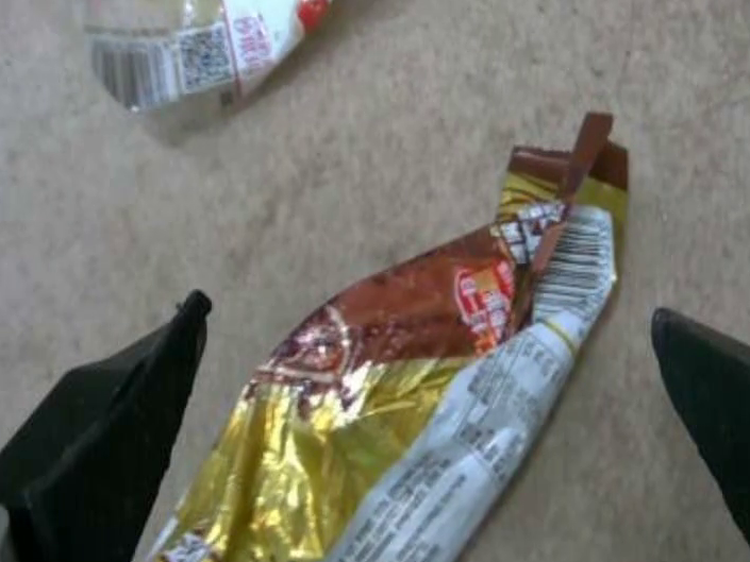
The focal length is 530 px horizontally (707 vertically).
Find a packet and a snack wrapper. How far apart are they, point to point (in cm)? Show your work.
Packet: at (179, 21), depth ≈ 20.5 cm
Snack wrapper: at (370, 444), depth ≈ 14.6 cm
Difference in the image plane ≈ 13.9 cm
Depth difference = 20.5 − 14.6 = 5.9 cm
Straight-line distance = √(difference in the image plane² + depth difference²) = √(13.9² + 5.9²) = 15.1 cm
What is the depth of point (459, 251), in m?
0.158
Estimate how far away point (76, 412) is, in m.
0.084
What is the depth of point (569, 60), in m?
0.198
